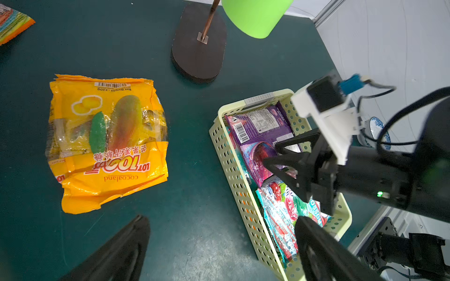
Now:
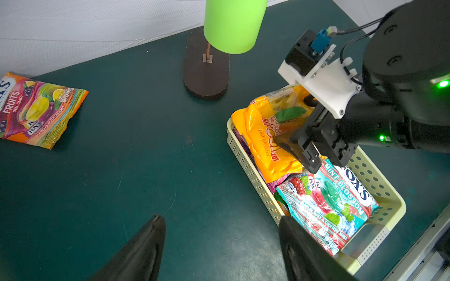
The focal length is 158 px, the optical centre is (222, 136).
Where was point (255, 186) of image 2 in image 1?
[231, 184]
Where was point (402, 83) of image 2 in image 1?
moved
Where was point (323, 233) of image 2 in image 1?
[287, 238]
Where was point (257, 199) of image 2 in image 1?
[230, 197]
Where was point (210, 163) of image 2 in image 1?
[187, 151]
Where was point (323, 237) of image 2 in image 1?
[287, 242]
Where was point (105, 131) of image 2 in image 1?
hidden
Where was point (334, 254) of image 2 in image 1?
[294, 257]
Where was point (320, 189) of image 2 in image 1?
[293, 197]
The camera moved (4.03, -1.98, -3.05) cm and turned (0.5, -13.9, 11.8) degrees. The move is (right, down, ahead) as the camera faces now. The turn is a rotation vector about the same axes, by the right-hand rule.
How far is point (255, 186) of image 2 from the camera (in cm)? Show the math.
Same point in image 1: (231, 184)
Lens distortion: small
With the camera's turn undone = (231, 184) rotated by (-0.5, 13.9, -11.8) degrees = (281, 181)
Parallax in x = 281 - 255 = 26 px
Pixels from centre = 281 - 222 = 59 px
Depth = (focal length · move right - pixels from centre · move ahead) / parallax = (158 · 4.03 - 59 · (-3.05)) / 26 = (636.74 - (-179.95)) / 26 = 816.69 / 26 = 31.4 cm
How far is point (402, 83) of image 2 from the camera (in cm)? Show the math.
Same point in image 1: it moved, so can't triangulate
Depth ≈ 11.1 cm
